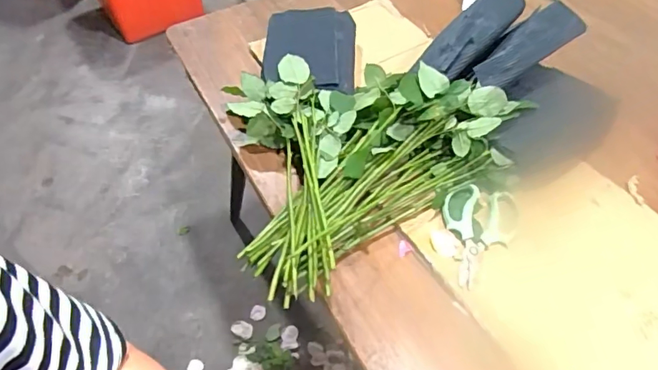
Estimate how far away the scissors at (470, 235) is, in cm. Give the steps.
Edges: (468, 184), (468, 288)
Actual size parallel to the image plane ≈ 13.5 cm
Apparent size = 288 − 184 = 104 px
Focal length ≈ 490 px
Distance from the camera = focal length × actual size ÷ apparent size = 490 × 13.5 ÷ 104 = 63.6 cm
